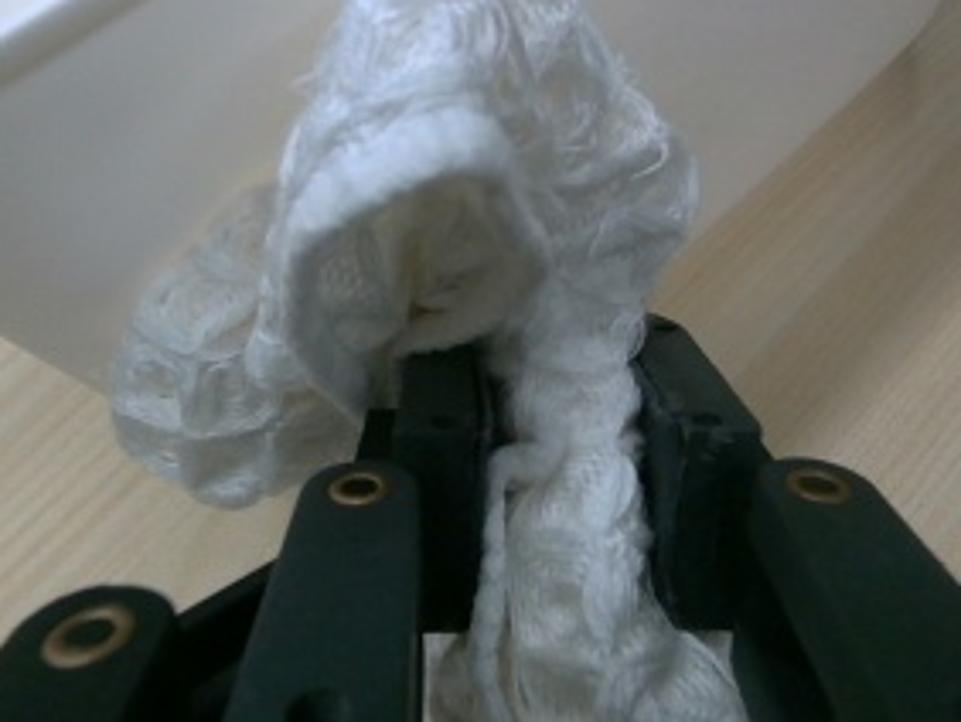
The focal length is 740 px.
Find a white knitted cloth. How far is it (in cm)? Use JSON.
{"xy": [475, 219], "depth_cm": 7.9}
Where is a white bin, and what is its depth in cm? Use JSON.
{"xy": [80, 42], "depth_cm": 7.1}
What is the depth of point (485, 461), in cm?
8.3
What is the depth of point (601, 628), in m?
0.074
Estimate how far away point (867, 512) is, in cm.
6.6
